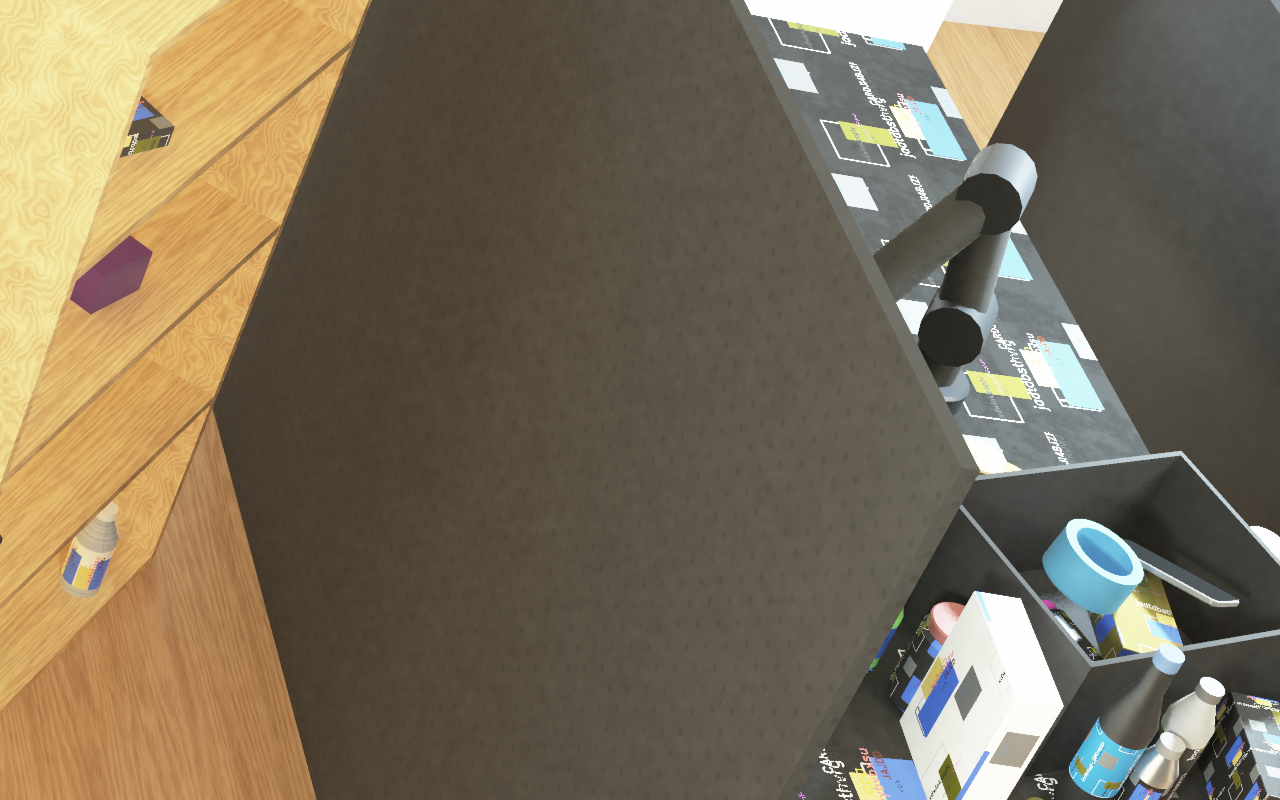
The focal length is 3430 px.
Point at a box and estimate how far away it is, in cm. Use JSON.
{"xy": [981, 704], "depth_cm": 359.1}
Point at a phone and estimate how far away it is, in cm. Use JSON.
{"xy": [1182, 578], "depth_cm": 392.0}
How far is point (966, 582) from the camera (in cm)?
381.2
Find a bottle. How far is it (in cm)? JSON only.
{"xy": [1120, 733], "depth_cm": 366.7}
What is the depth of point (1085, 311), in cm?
492.6
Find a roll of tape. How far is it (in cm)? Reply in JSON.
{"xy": [1092, 566], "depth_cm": 380.9}
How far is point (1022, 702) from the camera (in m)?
3.532
